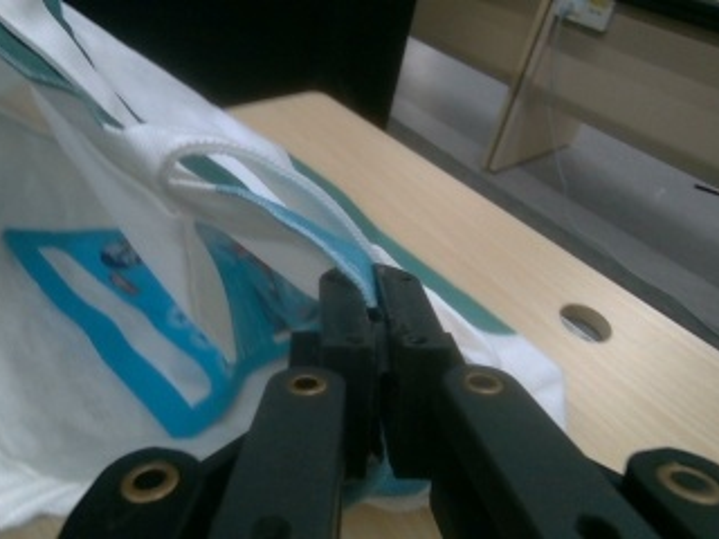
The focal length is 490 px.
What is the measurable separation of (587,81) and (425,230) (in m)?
1.349

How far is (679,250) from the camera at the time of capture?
1789 millimetres

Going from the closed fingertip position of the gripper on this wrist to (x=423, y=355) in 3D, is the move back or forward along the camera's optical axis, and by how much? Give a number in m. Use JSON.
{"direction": "back", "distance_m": 0.032}

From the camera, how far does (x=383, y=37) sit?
1208 millimetres

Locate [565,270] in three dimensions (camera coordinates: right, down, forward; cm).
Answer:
(22.0, 0.1, 54.5)

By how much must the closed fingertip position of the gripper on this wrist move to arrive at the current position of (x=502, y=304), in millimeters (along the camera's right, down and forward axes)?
(138, 25, 375)

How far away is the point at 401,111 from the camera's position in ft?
7.569

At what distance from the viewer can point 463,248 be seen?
544mm

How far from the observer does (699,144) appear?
4.733 ft

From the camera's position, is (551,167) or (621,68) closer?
(621,68)

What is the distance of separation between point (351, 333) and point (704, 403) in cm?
47.3

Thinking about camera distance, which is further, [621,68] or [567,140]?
[567,140]

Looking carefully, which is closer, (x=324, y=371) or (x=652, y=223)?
(x=324, y=371)

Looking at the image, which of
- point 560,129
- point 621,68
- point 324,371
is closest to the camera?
point 324,371

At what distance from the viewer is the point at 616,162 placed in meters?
2.195

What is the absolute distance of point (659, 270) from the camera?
1.686 metres

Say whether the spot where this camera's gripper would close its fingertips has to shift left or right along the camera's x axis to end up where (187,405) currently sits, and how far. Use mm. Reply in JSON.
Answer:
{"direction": "left", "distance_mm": 119}

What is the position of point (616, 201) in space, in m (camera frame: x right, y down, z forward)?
(0.988, -0.264, 1.969)

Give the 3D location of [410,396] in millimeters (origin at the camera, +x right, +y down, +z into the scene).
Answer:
(8, 21, 81)

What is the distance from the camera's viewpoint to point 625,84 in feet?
5.001

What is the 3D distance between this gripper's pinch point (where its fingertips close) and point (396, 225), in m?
0.447

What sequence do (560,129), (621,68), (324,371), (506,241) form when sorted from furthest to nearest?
1. (560,129)
2. (621,68)
3. (506,241)
4. (324,371)

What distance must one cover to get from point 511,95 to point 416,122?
0.525 metres

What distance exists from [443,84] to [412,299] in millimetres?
2315

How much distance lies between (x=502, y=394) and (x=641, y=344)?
47.9 centimetres

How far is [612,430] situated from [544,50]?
1.574 m

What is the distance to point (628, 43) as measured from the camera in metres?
1.473
